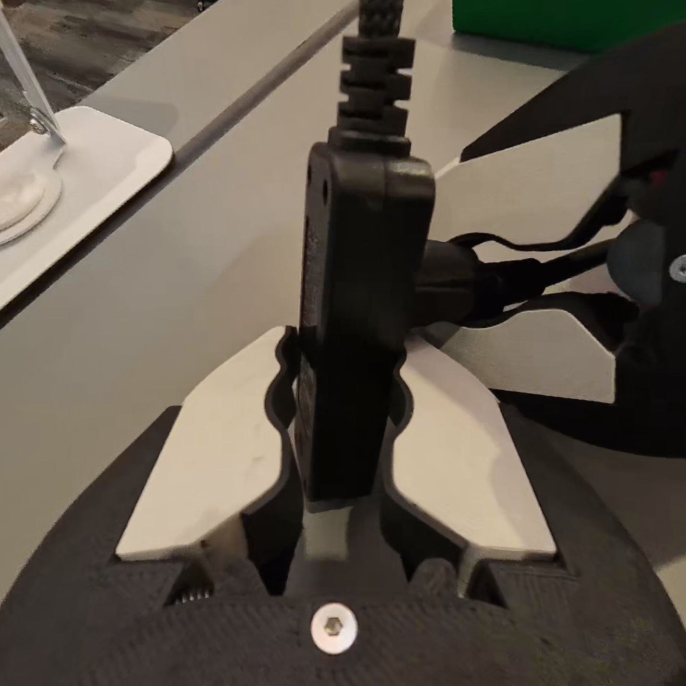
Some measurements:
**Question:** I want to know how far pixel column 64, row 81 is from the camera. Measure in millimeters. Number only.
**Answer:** 2111

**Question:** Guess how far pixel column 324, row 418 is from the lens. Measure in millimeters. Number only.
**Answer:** 116

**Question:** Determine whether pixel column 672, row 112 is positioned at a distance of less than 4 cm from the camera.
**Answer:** nope

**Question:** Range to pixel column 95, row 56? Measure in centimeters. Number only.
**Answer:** 217.8

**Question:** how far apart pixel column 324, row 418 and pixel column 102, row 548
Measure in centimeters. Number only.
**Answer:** 6.5

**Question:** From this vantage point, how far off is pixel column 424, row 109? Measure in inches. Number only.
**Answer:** 10.9

